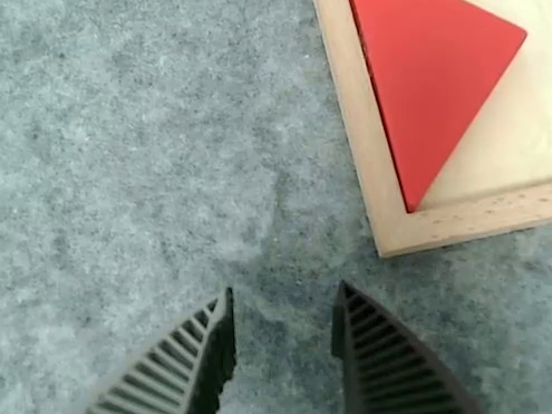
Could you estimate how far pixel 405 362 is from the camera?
9.3 cm

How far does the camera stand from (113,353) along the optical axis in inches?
5.35

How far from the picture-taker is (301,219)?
13.7 cm

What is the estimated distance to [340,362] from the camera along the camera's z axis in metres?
0.125

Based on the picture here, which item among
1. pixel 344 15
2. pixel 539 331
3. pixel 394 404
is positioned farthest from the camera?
pixel 344 15

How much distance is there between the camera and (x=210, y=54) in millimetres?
154

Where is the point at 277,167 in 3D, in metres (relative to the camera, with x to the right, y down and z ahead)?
(0.000, -0.011, 0.142)

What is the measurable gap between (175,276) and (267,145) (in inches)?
1.76

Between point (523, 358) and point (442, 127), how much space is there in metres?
0.061

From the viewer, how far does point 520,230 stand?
128 millimetres

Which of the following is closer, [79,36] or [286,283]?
[286,283]

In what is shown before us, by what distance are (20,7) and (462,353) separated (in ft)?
0.561

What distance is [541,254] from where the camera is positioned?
0.126 m

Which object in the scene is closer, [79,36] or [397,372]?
[397,372]

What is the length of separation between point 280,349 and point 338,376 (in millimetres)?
16

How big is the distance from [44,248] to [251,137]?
68mm

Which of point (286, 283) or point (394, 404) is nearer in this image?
point (394, 404)

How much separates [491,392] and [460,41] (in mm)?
91

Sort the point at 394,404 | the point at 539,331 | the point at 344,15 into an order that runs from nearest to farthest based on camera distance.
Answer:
the point at 394,404, the point at 539,331, the point at 344,15

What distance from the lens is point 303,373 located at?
127 mm

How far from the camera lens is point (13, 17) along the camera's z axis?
169 mm

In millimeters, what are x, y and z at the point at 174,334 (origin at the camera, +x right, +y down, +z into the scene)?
(-21, 27, 105)

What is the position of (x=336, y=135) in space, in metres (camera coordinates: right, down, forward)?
(0.017, -0.020, 0.142)
